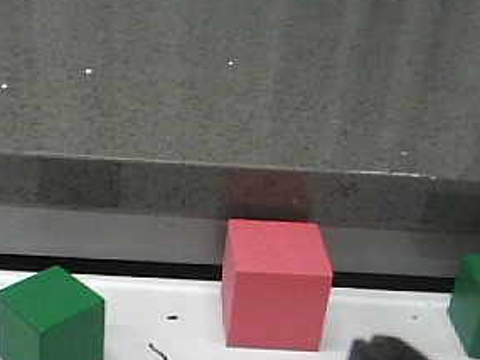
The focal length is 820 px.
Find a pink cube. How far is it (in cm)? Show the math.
Location: (275, 268)
Endpoints: (274, 346), (280, 222)
Span in pixels = √((280 - 274)² + (346 - 222)²) = 124 px
Actual span ≈ 8.0 cm
Depth = focal length · actual span / span in pixels = 820 · 8.0 / 124 = 52.9 cm
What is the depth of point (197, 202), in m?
0.559
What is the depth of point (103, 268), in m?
0.592
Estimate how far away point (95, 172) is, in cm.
54.9
